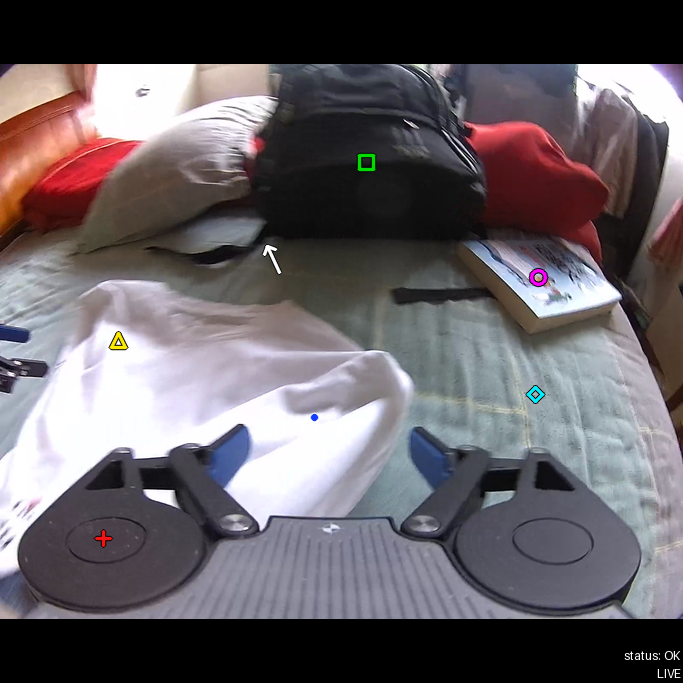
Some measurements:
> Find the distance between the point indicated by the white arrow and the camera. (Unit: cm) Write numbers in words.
forty-six centimetres
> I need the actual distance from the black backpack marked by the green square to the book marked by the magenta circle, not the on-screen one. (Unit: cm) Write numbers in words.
twenty-nine centimetres
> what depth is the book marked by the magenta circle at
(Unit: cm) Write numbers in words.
thirty-eight centimetres
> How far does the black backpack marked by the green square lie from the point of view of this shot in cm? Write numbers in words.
thirty-two centimetres
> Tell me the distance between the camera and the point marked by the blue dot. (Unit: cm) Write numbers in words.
twenty-five centimetres
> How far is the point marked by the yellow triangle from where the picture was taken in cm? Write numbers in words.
thirty-two centimetres
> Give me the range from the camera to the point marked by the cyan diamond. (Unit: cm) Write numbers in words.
twenty-eight centimetres
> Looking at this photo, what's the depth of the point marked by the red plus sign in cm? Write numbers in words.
four centimetres
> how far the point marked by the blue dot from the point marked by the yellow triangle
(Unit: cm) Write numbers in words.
twenty-six centimetres
